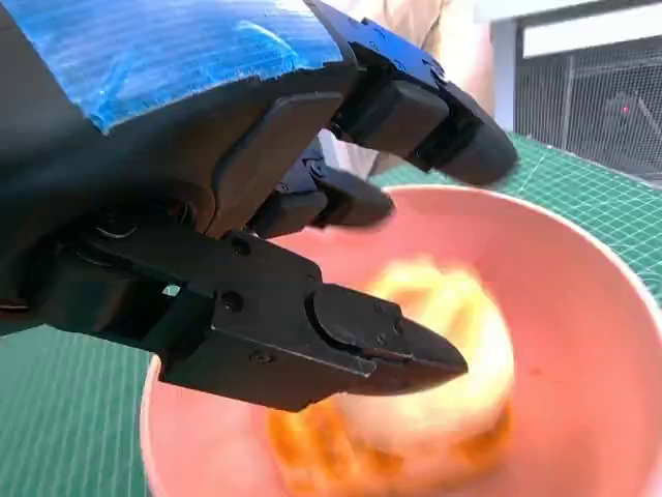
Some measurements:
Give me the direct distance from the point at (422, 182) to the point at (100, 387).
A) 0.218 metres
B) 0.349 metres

B

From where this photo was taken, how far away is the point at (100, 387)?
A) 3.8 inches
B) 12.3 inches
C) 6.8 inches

B

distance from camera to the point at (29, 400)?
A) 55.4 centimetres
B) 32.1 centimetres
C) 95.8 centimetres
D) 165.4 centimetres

B

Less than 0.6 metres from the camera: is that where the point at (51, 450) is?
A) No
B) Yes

B

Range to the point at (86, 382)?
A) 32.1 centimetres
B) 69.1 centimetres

A

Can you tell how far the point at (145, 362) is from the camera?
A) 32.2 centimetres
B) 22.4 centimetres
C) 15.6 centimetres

A

